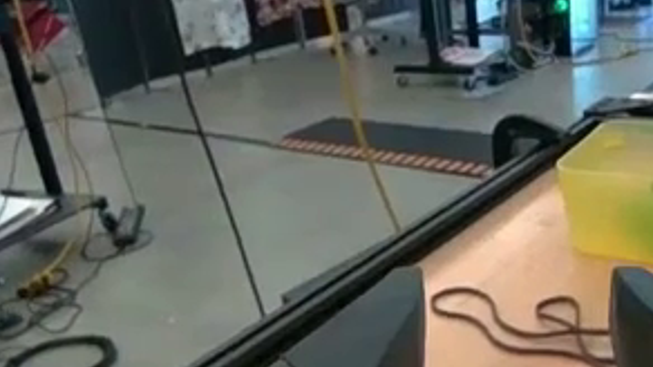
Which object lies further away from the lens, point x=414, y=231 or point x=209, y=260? point x=209, y=260
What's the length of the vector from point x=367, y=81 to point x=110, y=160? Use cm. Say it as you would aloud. one hundred eighty centimetres
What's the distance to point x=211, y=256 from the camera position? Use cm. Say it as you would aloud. two hundred seventy-two centimetres
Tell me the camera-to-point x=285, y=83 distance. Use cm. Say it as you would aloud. five hundred thirteen centimetres
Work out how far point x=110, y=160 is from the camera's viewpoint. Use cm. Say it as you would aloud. three hundred eighty centimetres
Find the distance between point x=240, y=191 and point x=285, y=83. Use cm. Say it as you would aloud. one hundred ninety-eight centimetres
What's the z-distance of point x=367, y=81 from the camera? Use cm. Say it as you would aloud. four hundred eighty-seven centimetres
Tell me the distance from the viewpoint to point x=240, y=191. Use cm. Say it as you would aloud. three hundred twenty-nine centimetres
